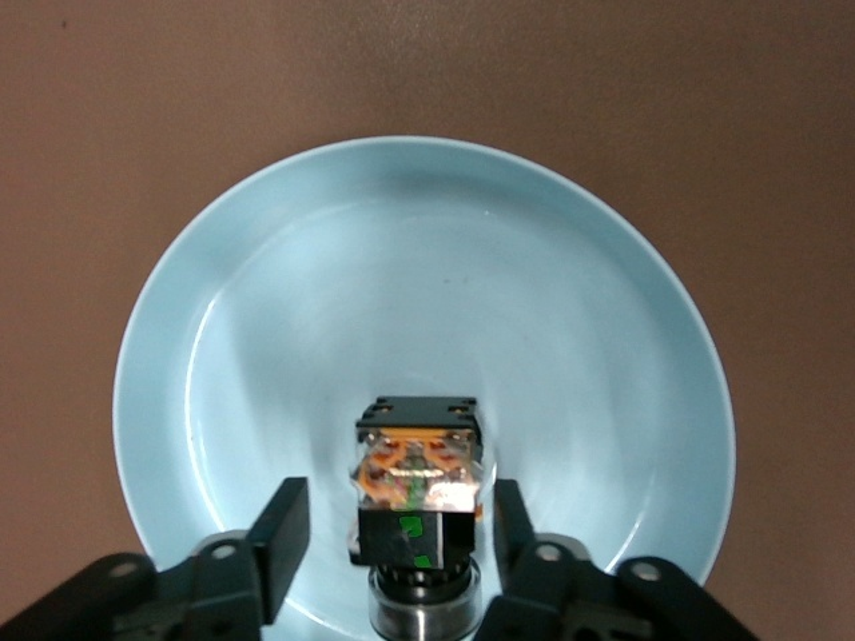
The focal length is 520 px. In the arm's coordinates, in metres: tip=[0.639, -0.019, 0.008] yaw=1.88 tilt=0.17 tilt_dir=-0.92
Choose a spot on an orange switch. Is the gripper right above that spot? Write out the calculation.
Orange switch: pixel (418, 472)
Where the gripper would land: (399, 522)
Gap right in the picture ≈ 0.010 m
Gap up in the picture ≈ 0.026 m
Picture right, in the arm's axes = (cos(yaw), sin(yaw)) = (cos(1.88), sin(1.88)) = (-0.304, 0.953)
Picture up, in the arm's axes = (-sin(yaw), cos(yaw)) = (-0.953, -0.304)
Move = gap right * picture right + gap up * picture up = 0.010 * (-0.304, 0.953) + 0.026 * (-0.953, -0.304) = (-0.028, 0.002) m
Target = tip + move = (0.639, -0.019) + (-0.028, 0.002) = (0.611, -0.017) m
Distance to move = sqrt((-0.028)^2 + 0.002^2) = 0.028 m
Lined up (within 0.02 m)? 0.028 >= 0.02, so no
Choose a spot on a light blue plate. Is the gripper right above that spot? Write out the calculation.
Light blue plate: pixel (401, 255)
Where the gripper would land: (399, 522)
Gap right in the picture ≈ 0.002 m
Gap up in the picture ≈ 0.084 m
Picture right, in the arm's axes = (cos(yaw), sin(yaw)) = (cos(1.88), sin(1.88)) = (-0.304, 0.953)
Picture up, in the arm's axes = (-sin(yaw), cos(yaw)) = (-0.953, -0.304)
Move = gap right * picture right + gap up * picture up = 0.002 * (-0.304, 0.953) + 0.084 * (-0.953, -0.304) = (-0.081, -0.024) m
Target = tip + move = (0.639, -0.019) + (-0.081, -0.024) = (0.558, -0.043) m
Distance to move = sqrt((-0.081)^2 + (-0.024)^2) = 0.084 m
Lined up (within 0.02 m)? 0.084 >= 0.02, so no
